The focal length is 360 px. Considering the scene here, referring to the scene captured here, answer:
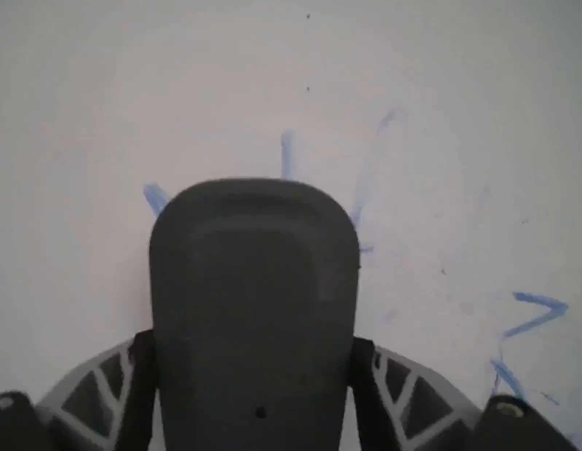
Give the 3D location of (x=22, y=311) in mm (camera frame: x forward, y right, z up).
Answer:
(120, -103, -33)

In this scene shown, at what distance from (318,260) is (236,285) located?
0.023 m

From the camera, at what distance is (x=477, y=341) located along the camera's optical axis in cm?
12.7

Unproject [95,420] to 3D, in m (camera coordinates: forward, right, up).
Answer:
(0.076, -0.047, -0.047)

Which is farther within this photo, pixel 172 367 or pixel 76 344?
pixel 76 344

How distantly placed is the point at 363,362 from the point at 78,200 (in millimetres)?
105

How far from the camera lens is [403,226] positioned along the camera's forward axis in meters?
0.118

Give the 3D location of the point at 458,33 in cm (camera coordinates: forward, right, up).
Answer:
(10.7, 5.2, 5.9)

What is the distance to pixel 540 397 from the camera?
134mm

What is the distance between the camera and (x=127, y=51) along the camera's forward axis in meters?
0.104

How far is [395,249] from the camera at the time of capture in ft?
0.393

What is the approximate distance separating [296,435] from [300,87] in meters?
0.107

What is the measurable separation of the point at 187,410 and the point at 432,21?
0.140m

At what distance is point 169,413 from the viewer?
101 millimetres

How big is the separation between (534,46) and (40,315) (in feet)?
0.649

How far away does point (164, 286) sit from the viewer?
95 mm

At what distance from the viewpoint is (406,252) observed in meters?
0.120

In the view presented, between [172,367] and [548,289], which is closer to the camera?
[172,367]

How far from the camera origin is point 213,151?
0.112m

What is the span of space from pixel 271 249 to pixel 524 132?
91 mm
